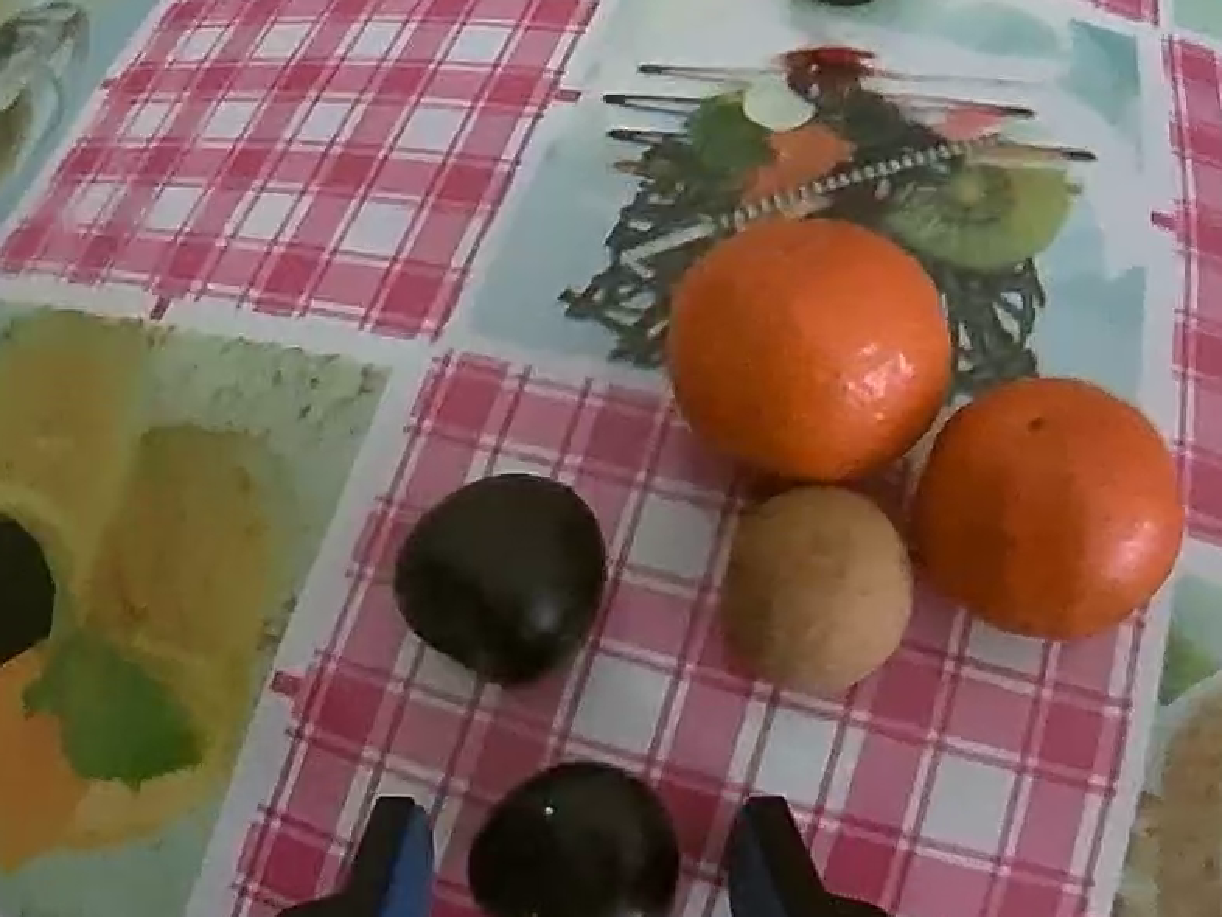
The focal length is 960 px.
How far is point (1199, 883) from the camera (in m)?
0.113
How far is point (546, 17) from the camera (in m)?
0.181
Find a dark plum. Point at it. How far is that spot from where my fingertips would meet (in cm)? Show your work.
Where the fingertips would meet: at (579, 843), depth ≈ 12.9 cm
Dark plum: at (576, 886), depth ≈ 11.2 cm
Forward = object depth - fingertip depth = 11.2 - 12.9 = -1.7 cm
Right of the fingertips ≈ -0.1 cm
Down from the fingertips ≈ 0.1 cm
Total distance = √(forward² + right² + down²) = √((-1.7)² + (-0.1)² + 0.1²) = 1.7 cm
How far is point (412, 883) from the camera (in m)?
0.108
